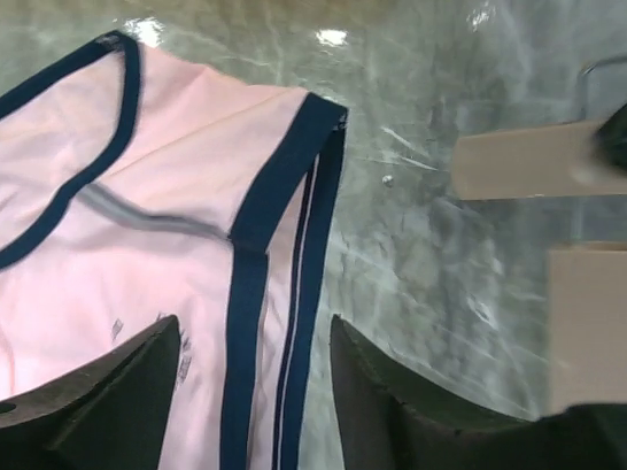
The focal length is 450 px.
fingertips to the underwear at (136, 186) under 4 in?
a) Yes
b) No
a

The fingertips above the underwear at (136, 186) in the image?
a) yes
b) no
b

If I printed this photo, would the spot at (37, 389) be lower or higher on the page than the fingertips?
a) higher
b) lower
b

